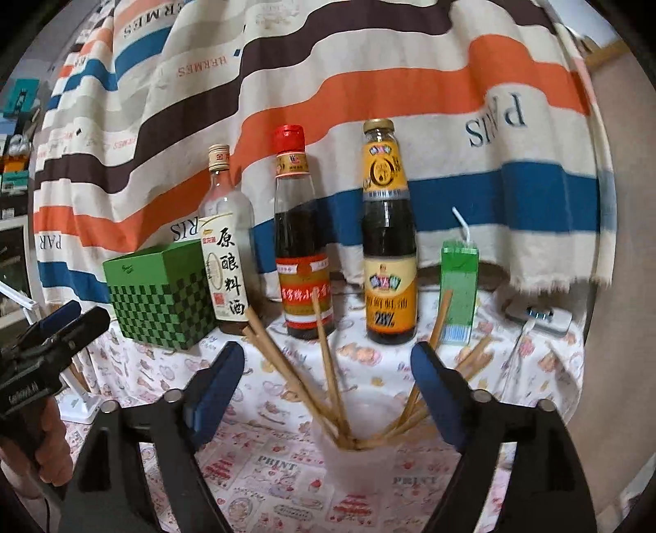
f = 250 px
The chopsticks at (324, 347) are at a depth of 243 millimetres.
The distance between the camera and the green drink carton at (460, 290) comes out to 234 millimetres.
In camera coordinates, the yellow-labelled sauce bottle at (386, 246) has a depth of 241 millimetres.
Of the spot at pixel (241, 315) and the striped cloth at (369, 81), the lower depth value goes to the striped cloth at (369, 81).
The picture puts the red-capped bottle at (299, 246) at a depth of 275 millimetres.
